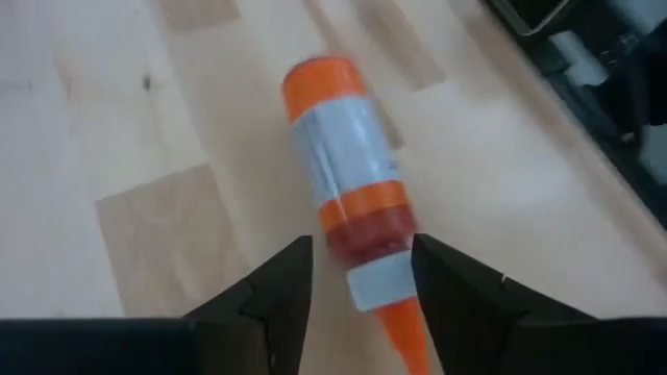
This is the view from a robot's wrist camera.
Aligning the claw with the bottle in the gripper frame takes 0.001 meters to the left and 0.014 meters up.
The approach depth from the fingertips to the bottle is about 0.007 meters.
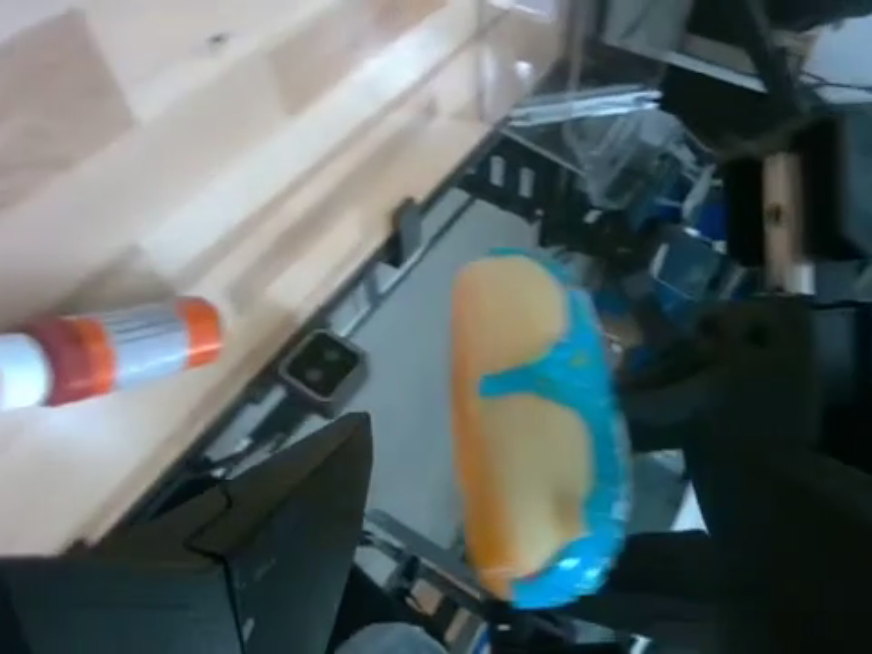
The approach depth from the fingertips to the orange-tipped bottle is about 0.111 meters.
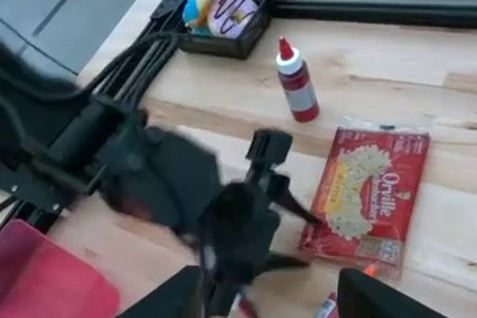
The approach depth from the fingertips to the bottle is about 0.414 meters.
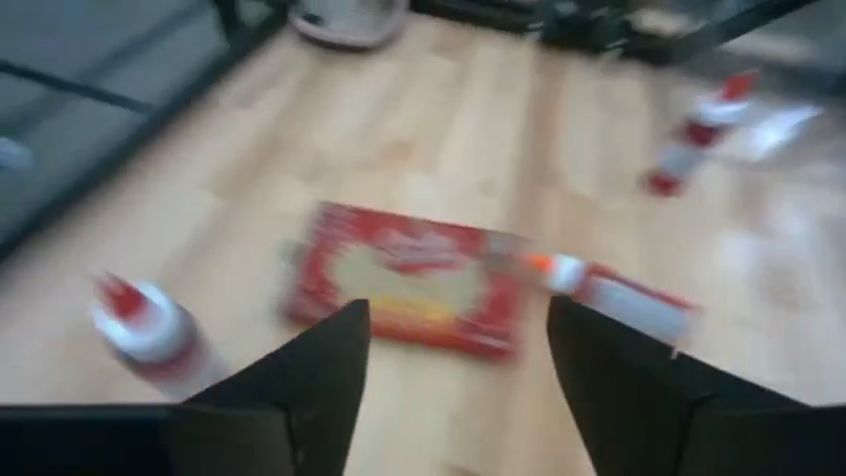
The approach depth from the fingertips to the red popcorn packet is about 0.195 meters.
